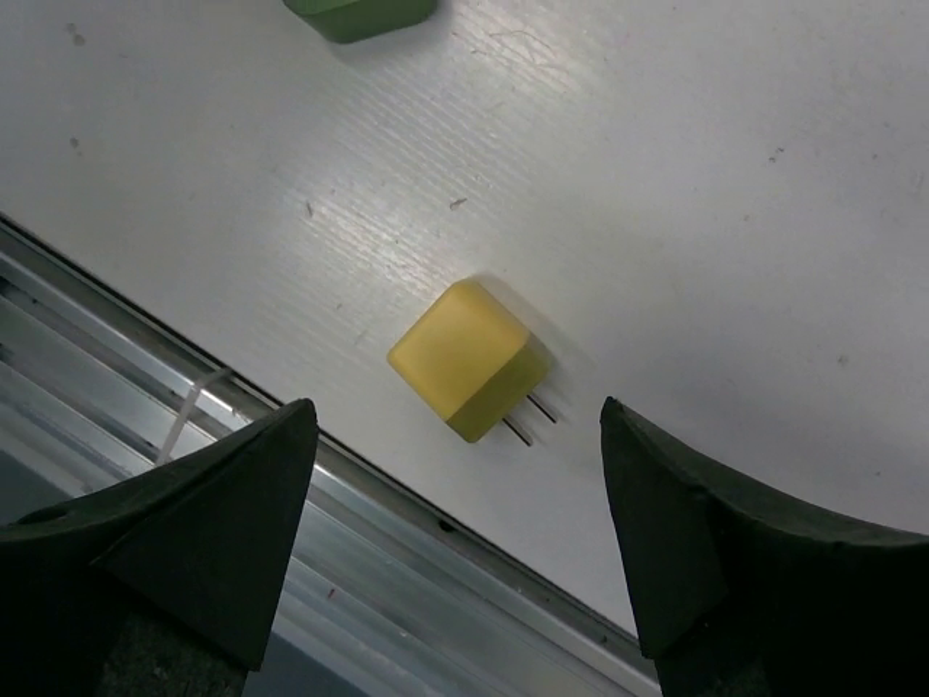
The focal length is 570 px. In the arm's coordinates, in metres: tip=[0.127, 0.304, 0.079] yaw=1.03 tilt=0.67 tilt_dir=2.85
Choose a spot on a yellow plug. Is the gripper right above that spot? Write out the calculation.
Yellow plug: at (469, 356)
Spot straight below the gripper: (486, 372)
Error right in the image ~ -0.005 m
Error up in the image ~ 0.005 m
Image right, in the arm's axes = (cos(yaw), sin(yaw)) = (cos(1.03), sin(1.03)) = (0.515, 0.857)
Image up, in the arm's axes = (-sin(yaw), cos(yaw)) = (-0.857, 0.515)
Move = error right * image right + error up * image up = -0.005 * (0.515, 0.857) + 0.005 * (-0.857, 0.515) = (-0.007, -0.002) m
Goal = tip + move = (0.127, 0.304) + (-0.007, -0.002) = (0.120, 0.302) m
Length of the move = sqrt((-0.007)**2 + (-0.002)**2) = 0.007 m
Lined up (within 0.02 m)? 0.007 < 0.02, so yes
